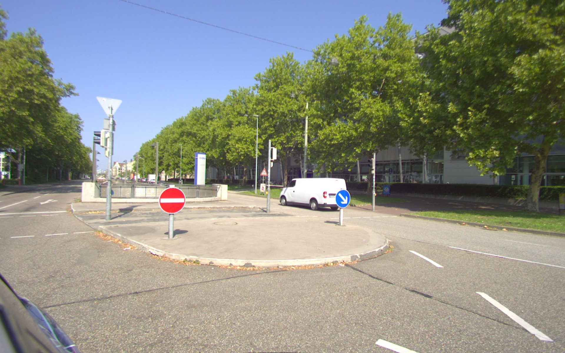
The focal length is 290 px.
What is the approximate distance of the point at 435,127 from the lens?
17.0 metres

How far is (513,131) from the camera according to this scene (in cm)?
1455

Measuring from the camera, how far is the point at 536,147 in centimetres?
1583

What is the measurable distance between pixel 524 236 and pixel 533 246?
2.66m

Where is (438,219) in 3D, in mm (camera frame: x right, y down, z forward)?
(7725, 2052, 14133)

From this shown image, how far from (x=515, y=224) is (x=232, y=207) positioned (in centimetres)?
1314

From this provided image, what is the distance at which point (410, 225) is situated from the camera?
12.2 m

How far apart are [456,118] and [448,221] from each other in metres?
5.67

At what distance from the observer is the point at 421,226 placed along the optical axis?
12.2 metres

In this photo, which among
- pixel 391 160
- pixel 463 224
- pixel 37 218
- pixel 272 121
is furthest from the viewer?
pixel 391 160

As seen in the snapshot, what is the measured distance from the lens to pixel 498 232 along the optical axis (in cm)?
1102

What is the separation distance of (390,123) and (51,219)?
24451mm

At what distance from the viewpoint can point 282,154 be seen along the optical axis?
42660 millimetres

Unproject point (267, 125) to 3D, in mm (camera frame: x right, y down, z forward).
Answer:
(-1315, -5932, 35731)

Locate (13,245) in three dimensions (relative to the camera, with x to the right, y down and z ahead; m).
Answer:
(-6.23, 1.60, 6.92)

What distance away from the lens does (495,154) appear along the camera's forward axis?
14.3 m

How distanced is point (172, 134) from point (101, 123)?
66567 millimetres

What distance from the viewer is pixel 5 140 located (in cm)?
3911

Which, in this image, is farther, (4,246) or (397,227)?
(397,227)

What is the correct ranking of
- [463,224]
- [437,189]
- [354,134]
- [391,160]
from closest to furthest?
[463,224] < [354,134] < [437,189] < [391,160]

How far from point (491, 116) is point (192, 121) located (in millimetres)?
51980

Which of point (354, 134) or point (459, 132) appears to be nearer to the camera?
point (459, 132)

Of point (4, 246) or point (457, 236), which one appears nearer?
point (4, 246)
